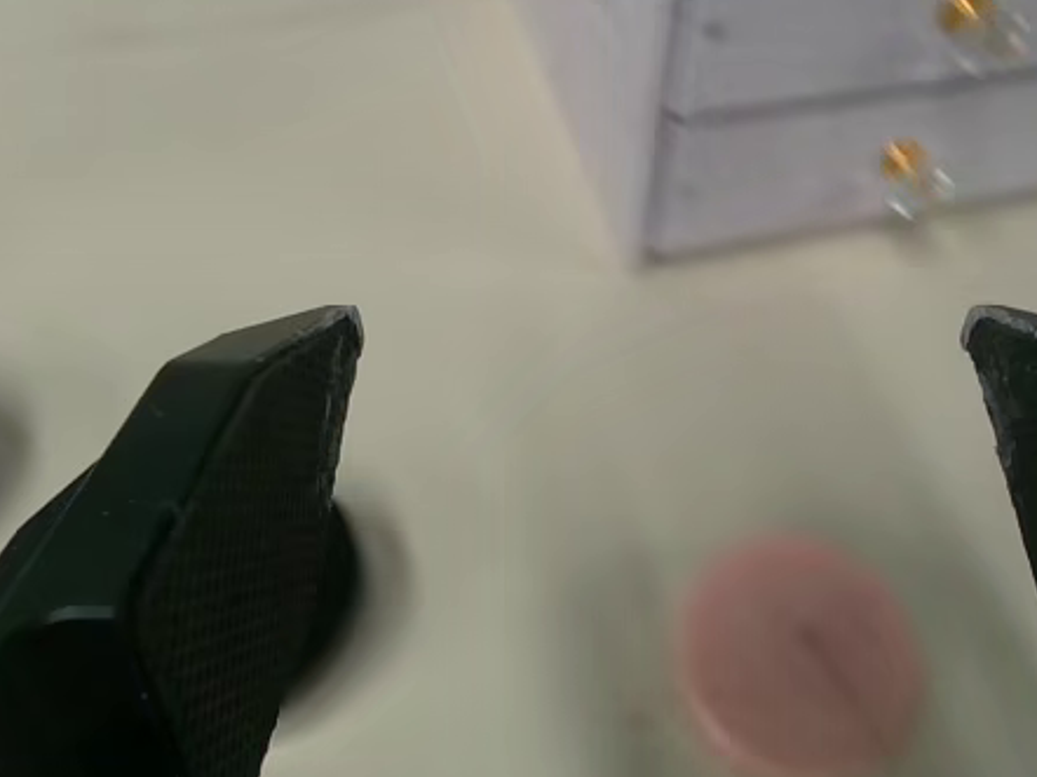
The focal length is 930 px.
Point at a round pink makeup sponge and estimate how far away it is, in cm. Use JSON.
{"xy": [801, 672], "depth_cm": 20.1}
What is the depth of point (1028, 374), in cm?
9.0
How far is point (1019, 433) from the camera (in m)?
0.091
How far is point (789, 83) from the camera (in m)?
0.251
